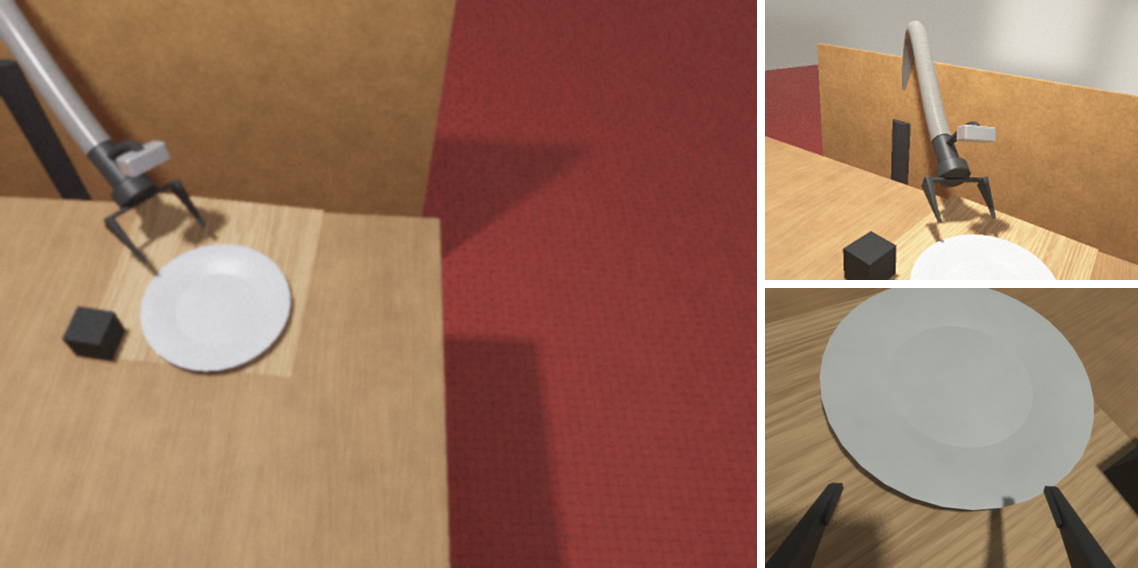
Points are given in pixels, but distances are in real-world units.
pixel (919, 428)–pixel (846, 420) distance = 5cm
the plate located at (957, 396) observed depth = 21cm
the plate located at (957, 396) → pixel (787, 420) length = 12cm
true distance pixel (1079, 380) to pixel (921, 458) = 15cm
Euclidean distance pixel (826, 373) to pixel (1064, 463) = 18cm
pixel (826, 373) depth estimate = 18cm
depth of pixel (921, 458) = 17cm
